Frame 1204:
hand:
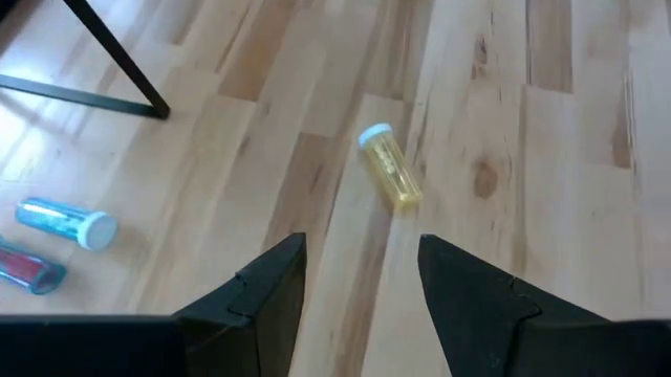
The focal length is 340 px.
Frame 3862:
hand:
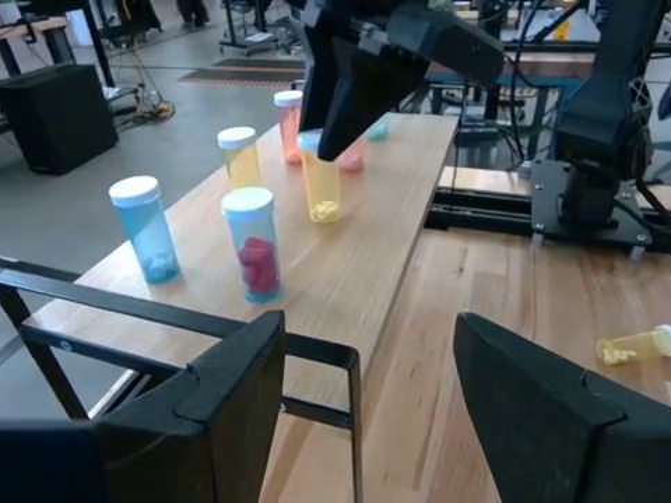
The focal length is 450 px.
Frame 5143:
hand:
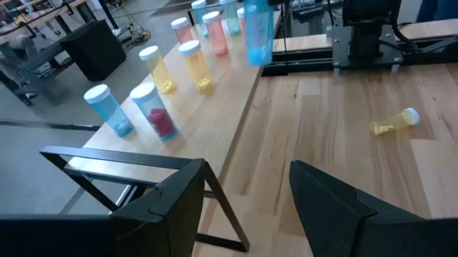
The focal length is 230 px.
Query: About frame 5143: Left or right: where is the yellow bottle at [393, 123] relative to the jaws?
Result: right
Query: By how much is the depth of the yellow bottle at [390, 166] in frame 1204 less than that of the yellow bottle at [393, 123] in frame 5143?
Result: 3.8 inches
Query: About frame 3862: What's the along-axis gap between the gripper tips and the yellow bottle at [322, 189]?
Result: around 8.2 inches
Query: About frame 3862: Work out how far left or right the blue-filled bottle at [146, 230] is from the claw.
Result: 4.7 inches to the left
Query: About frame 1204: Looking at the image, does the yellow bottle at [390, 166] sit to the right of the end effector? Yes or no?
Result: yes
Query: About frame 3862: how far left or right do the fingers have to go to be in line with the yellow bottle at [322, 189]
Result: 0.8 inches to the left
